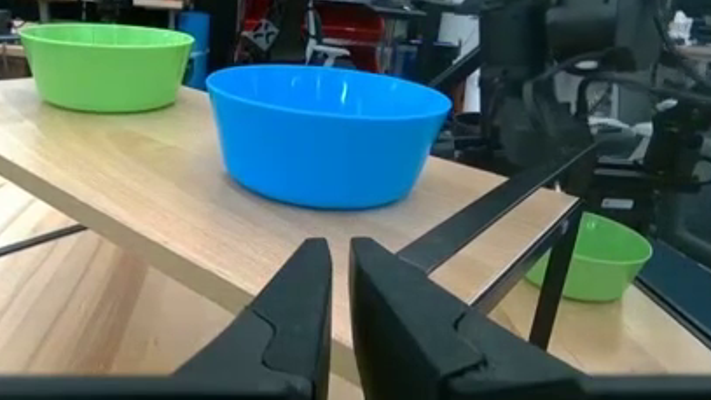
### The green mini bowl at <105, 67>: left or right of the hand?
Left.

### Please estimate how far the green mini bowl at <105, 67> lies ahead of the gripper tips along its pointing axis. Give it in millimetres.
266 millimetres.

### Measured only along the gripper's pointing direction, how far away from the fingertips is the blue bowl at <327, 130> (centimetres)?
12.3 centimetres.

